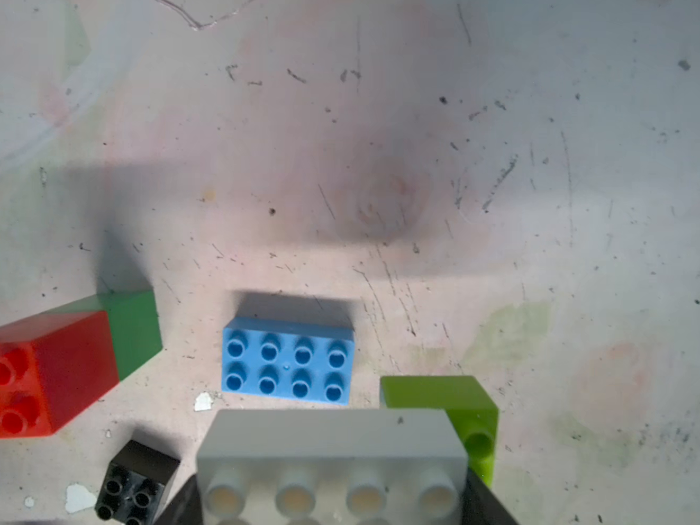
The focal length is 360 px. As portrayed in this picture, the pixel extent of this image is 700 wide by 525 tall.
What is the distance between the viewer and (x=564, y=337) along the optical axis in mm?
195

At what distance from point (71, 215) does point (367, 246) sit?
158 mm

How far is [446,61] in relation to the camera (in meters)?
0.177

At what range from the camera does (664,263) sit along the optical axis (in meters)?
0.191

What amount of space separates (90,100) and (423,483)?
0.704 ft

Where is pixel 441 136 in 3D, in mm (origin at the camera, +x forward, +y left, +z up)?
(181, -43, 57)

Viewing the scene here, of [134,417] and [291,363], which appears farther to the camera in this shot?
[134,417]

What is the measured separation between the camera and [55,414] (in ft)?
0.374

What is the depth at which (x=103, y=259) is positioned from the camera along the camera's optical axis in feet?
0.604

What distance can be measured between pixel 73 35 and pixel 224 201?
104mm

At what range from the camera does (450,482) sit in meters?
0.070

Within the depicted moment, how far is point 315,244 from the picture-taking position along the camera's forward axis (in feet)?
0.608

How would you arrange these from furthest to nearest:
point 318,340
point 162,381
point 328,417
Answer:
point 162,381 > point 318,340 > point 328,417

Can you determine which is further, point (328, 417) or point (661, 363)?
point (661, 363)

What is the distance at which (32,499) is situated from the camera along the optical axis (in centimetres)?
20.0

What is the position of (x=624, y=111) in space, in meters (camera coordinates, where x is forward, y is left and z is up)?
(0.182, -0.128, 0.065)

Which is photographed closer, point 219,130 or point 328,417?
point 328,417

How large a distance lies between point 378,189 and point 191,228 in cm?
9.9

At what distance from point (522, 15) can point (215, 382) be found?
0.751 ft

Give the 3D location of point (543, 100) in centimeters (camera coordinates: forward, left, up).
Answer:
(18.0, -9.1, 7.1)

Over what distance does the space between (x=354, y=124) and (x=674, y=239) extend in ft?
0.546

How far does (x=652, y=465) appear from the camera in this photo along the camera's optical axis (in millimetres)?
205

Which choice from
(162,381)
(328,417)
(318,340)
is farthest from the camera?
(162,381)
